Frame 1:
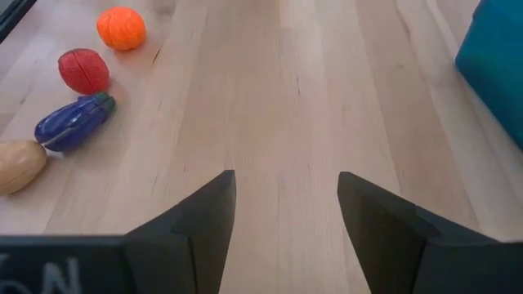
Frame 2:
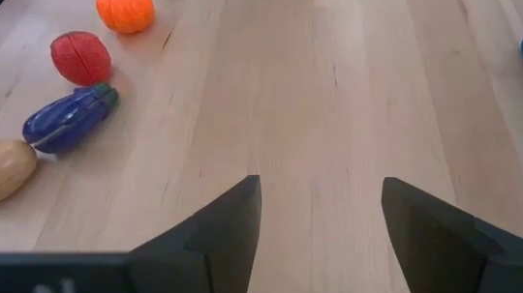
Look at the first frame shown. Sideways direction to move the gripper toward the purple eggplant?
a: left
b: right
a: left
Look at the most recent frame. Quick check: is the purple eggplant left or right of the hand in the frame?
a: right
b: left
b: left
